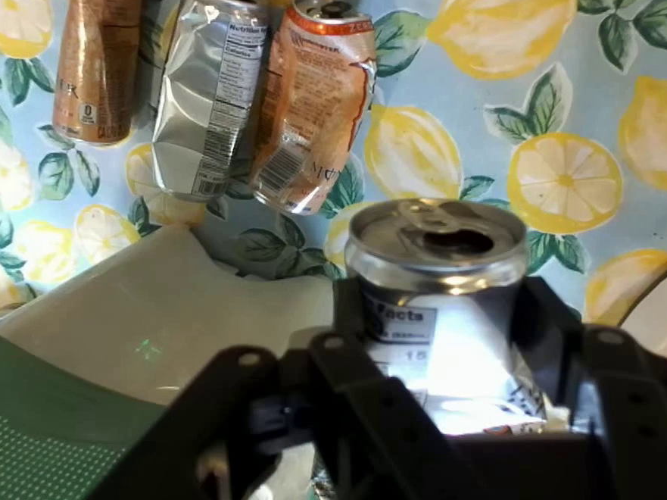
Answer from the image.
Question: Would rotating the camera to the right push the silver can at x=211, y=70 further from the centre of view?
Answer: yes

Question: Looking through the back of a transparency of this image, is the drink can at x=322, y=51 on the left or right of the silver can at x=211, y=70?
Answer: left

